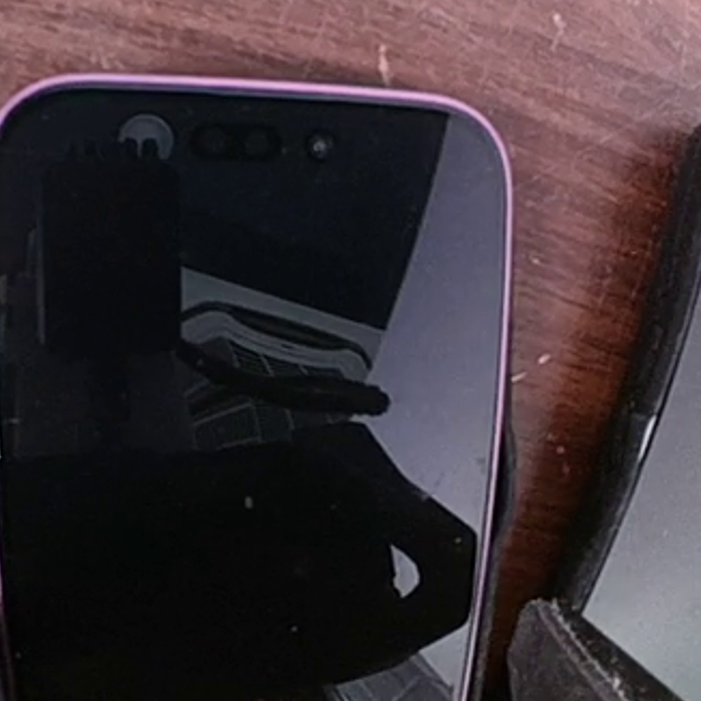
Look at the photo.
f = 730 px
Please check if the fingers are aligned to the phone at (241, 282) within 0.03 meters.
No.
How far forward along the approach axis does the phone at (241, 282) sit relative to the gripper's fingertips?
~0.023 meters.
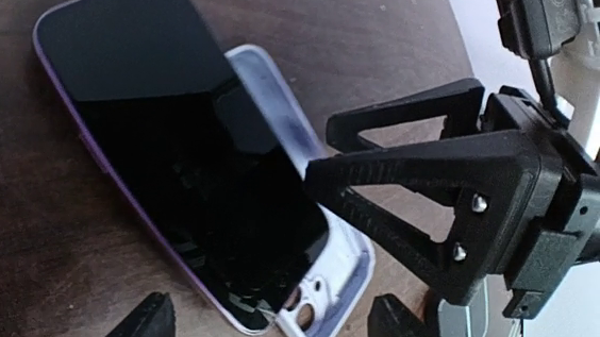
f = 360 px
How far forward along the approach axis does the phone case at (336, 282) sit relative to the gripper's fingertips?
~0.073 meters.
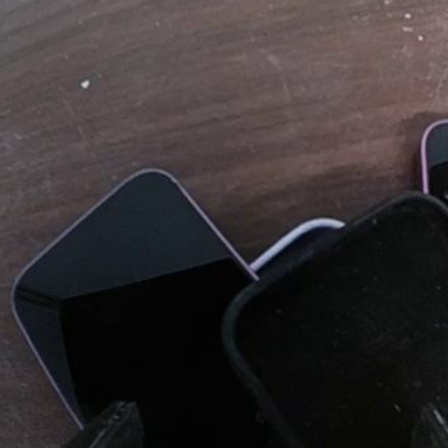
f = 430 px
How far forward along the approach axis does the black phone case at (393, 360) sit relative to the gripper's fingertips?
~0.016 meters.
